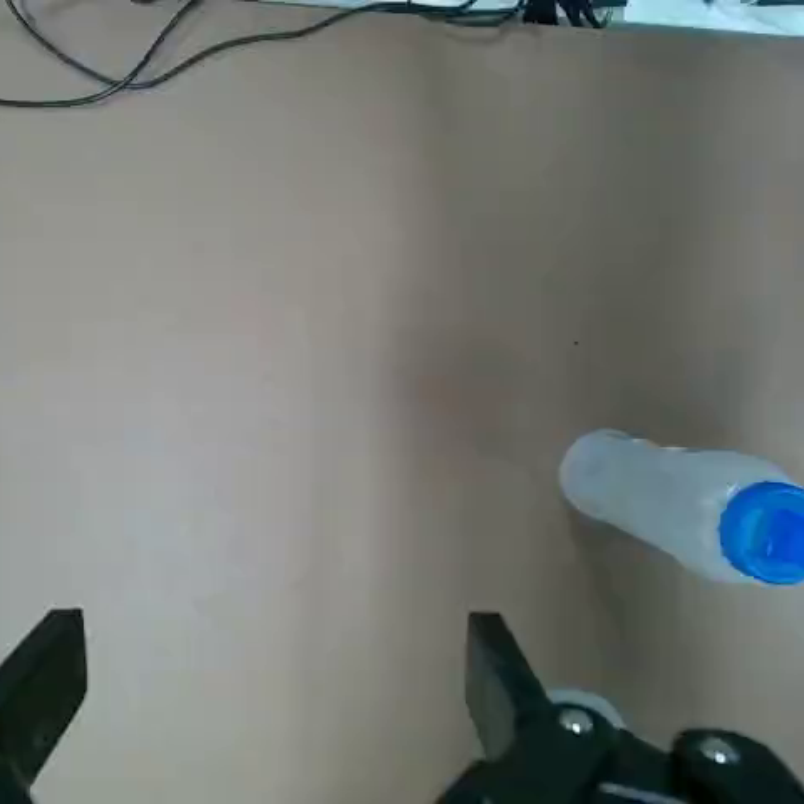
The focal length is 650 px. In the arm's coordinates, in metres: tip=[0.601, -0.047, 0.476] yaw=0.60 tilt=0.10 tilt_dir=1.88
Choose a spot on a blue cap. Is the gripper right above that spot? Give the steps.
Blue cap: pixel (783, 536)
Going straight down, the gripper lands at: (300, 447)
Error right in the image ≈ 0.289 m
Error up in the image ≈ -0.032 m
Image right, in the arm's axes = (cos(yaw), sin(yaw)) = (cos(0.60), sin(0.60)) = (0.825, 0.565)
Image up, in the arm's axes = (-sin(yaw), cos(yaw)) = (-0.565, 0.825)
Move = error right × image right + error up × image up = 0.289 × (0.825, 0.565) + (-0.032) × (-0.565, 0.825) = (0.257, 0.137) m
Goal = tip + move = (0.601, -0.047) + (0.257, 0.137) = (0.858, 0.090) m
Length of the move = √(0.257² + 0.137²) = 0.291 m
Lined up (within 0.02 m)? 0.291 ≥ 0.02, so no
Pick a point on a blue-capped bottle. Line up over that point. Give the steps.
Blue-capped bottle: pixel (719, 510)
Going straight down, the gripper lands at: (300, 447)
Error right in the image ≈ 0.271 m
Error up in the image ≈ -0.022 m
Image right, in the arm's axes = (cos(yaw), sin(yaw)) = (cos(0.60), sin(0.60)) = (0.825, 0.565)
Image up, in the arm's axes = (-sin(yaw), cos(yaw)) = (-0.565, 0.825)
Move = error right × image right + error up × image up = 0.271 × (0.825, 0.565) + (-0.022) × (-0.565, 0.825) = (0.236, 0.135) m
Goal = tip + move = (0.601, -0.047) + (0.236, 0.135) = (0.837, 0.088) m
Length of the move = √(0.236² + 0.135²) = 0.272 m
Lined up before moving (within 0.02 m)? 0.272 ≥ 0.02, so no
